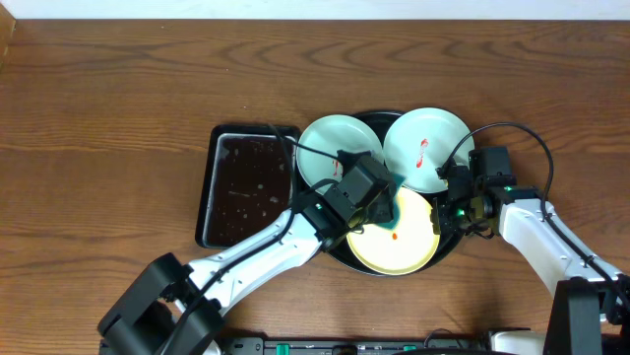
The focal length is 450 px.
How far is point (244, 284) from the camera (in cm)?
47.1
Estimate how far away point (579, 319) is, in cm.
42.9
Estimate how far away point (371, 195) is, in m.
0.632
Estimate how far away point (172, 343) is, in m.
0.423
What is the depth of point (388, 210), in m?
0.726
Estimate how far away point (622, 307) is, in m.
0.465
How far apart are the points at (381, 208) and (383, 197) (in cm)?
1.8
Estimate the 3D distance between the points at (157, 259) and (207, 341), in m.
0.092
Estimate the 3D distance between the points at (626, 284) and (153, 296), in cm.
47.0
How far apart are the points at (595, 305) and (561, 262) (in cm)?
6.5
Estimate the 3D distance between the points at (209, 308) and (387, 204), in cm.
37.8
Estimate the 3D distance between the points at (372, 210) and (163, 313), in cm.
35.5
